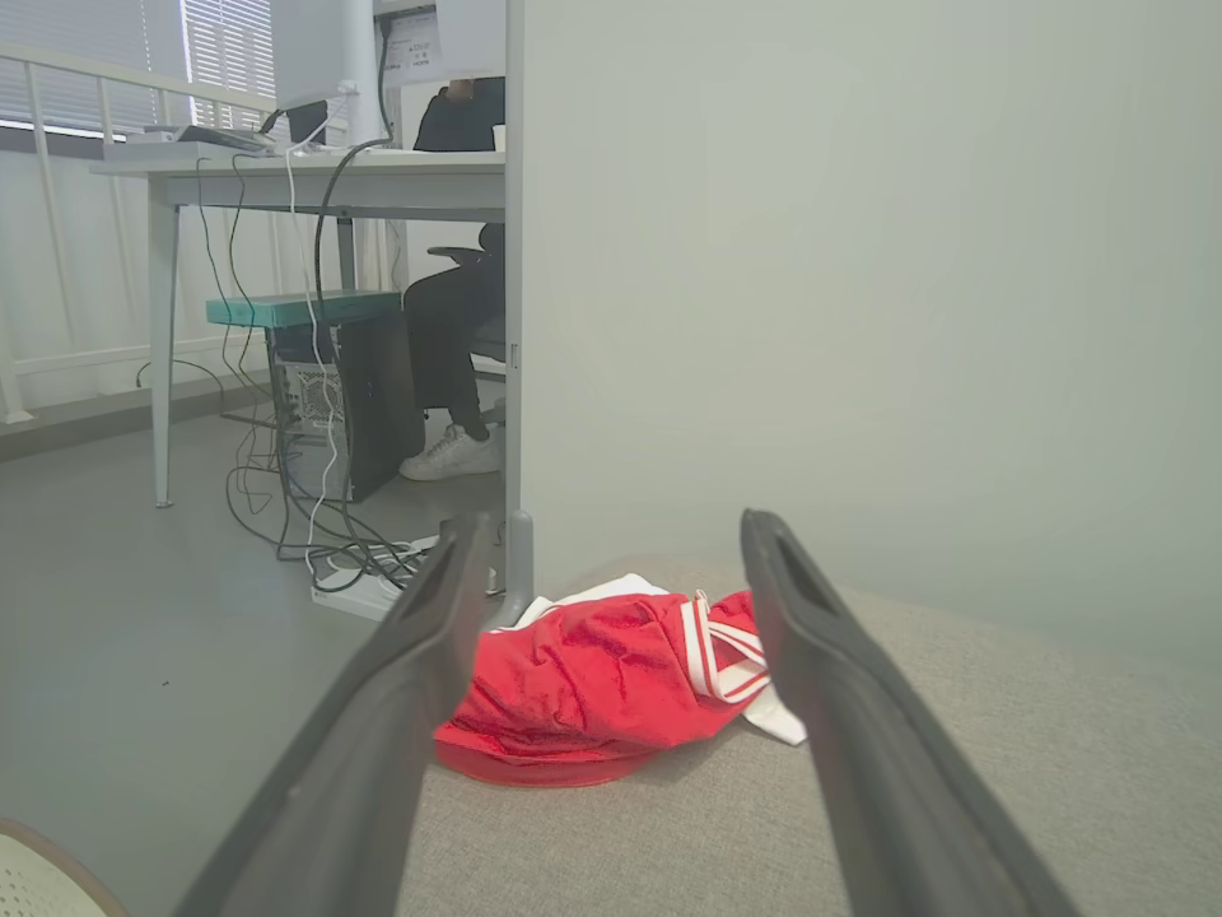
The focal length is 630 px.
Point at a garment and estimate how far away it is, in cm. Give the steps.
Pixel: (602, 680)
Opposite edges: (578, 601), (618, 776)
Span in pixels = sqrt((618 - 578)^2 + (776 - 601)^2) = 180 px
True span ≈ 10.3 cm
Distance = focal length * true span / span in pixels = 630 * 10.3 / 180 = 36.0 cm
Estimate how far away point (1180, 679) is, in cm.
45.3
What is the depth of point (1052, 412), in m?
0.694
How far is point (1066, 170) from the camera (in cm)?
62.7
